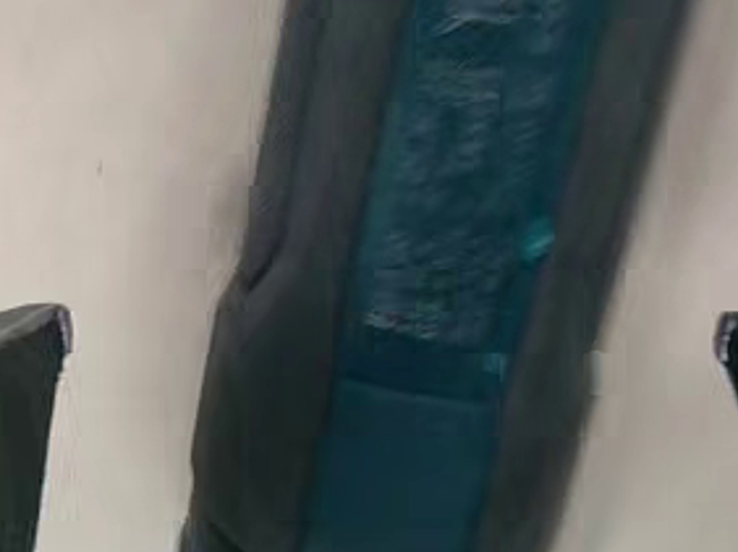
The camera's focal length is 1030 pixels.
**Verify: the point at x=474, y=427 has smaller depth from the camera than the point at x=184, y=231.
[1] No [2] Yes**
[2]

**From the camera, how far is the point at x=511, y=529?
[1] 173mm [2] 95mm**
[2]

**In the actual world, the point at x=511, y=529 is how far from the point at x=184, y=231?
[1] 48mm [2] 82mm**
[1]

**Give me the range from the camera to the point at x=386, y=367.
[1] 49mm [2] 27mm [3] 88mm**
[3]

